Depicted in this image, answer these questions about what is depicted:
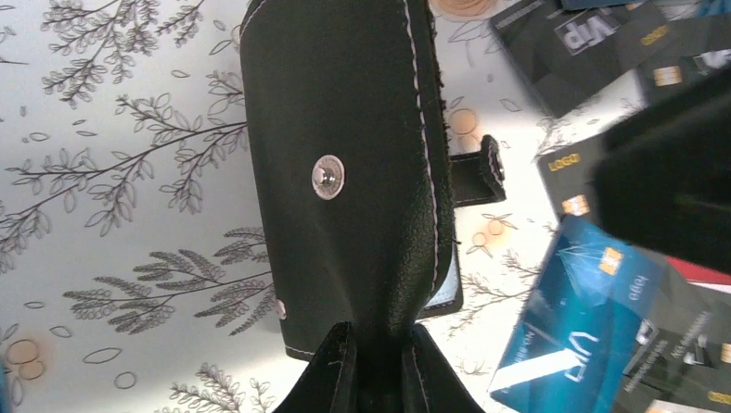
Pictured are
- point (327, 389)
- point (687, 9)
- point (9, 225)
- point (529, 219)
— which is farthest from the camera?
point (687, 9)

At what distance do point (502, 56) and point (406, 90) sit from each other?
12.6 centimetres

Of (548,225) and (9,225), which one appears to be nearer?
(9,225)

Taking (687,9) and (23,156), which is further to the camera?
(687,9)

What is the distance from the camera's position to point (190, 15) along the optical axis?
148mm

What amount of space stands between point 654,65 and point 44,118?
0.254 metres

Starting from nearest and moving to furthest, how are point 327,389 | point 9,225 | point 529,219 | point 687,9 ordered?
point 327,389 → point 9,225 → point 529,219 → point 687,9

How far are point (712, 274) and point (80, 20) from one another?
284 mm

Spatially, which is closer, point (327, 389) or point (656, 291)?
point (327, 389)

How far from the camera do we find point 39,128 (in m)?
0.136

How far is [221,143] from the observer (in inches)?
5.80

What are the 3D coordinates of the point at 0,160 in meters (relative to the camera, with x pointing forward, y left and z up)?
(0.133, 0.120, 0.015)

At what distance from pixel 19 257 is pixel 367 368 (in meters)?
0.127

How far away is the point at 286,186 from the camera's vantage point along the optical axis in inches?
3.62

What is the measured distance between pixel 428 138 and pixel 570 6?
15.9 cm

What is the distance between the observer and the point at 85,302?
0.443 feet

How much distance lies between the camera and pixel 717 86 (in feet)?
0.277

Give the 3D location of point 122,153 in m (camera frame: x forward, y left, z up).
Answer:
(0.140, 0.085, 0.019)

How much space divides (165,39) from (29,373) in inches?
4.76

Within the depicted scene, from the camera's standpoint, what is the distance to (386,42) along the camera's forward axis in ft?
0.226

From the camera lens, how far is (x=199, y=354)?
0.464 feet

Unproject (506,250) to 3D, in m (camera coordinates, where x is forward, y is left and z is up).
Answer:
(0.168, -0.059, -0.019)

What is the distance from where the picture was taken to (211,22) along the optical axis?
0.149 m
